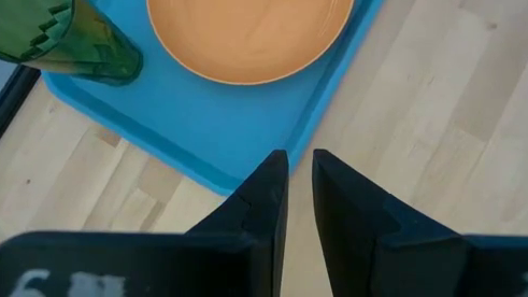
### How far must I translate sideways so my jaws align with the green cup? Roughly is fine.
Should be 23 centimetres left.

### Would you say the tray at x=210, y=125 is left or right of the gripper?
From what I can see, left.

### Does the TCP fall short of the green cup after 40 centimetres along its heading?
no

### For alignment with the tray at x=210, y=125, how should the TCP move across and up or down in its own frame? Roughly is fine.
Move the gripper 8 centimetres left and 11 centimetres down.

